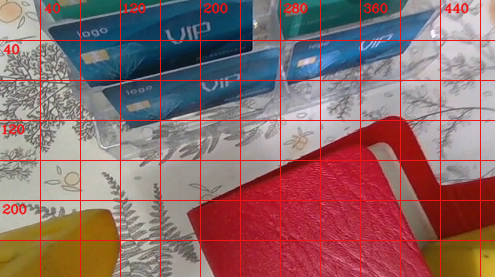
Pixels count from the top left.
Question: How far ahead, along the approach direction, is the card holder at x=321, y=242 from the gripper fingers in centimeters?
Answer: Around 1.5 cm

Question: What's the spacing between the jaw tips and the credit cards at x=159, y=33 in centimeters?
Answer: Around 12.3 cm

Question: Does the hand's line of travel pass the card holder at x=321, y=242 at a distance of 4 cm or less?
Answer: Yes

